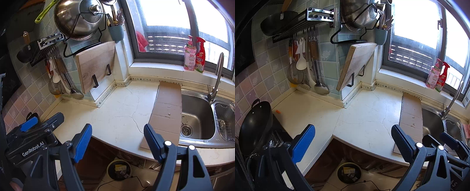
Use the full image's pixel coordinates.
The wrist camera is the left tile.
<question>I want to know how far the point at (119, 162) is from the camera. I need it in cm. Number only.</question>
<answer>77.2</answer>
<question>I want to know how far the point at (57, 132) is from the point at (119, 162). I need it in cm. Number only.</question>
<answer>66.6</answer>
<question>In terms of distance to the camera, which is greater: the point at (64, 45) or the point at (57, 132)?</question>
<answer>point at (57, 132)</answer>
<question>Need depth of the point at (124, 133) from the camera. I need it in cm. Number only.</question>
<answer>40.2</answer>
